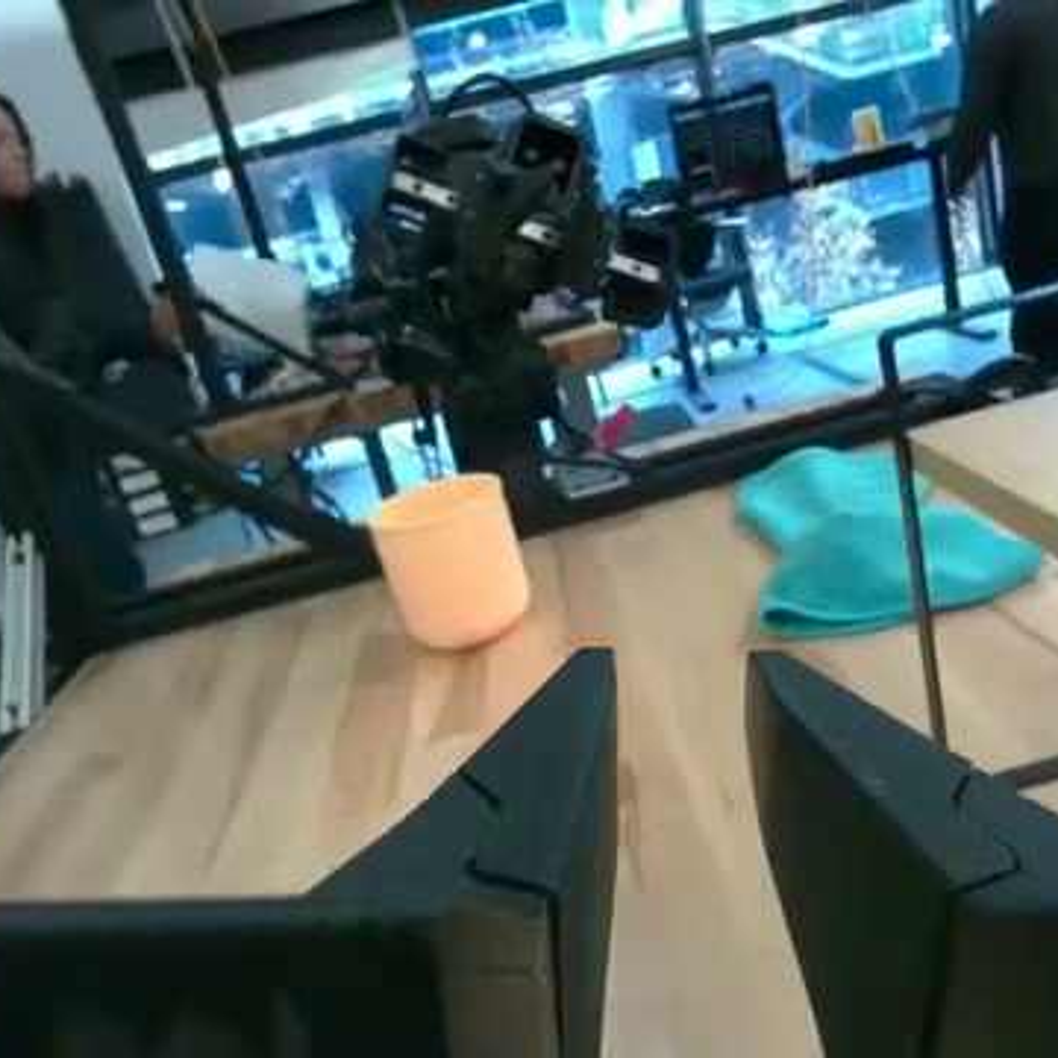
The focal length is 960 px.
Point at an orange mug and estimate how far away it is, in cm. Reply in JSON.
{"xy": [451, 559], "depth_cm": 57.1}
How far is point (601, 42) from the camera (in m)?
3.74
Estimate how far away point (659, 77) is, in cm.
377.6
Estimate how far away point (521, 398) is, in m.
0.74
